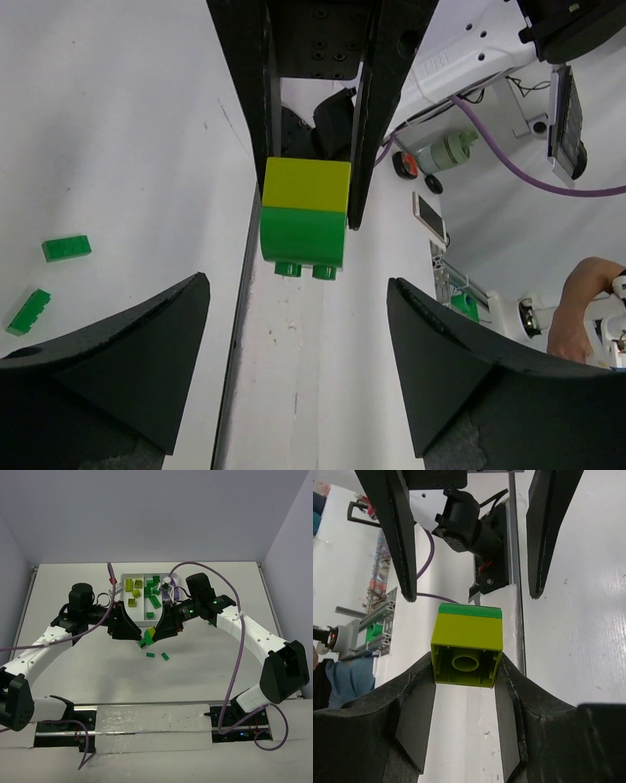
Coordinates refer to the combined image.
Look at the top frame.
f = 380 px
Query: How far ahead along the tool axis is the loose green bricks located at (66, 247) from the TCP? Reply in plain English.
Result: 10.7 cm ahead.
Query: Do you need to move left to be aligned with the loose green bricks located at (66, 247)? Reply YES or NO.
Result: YES
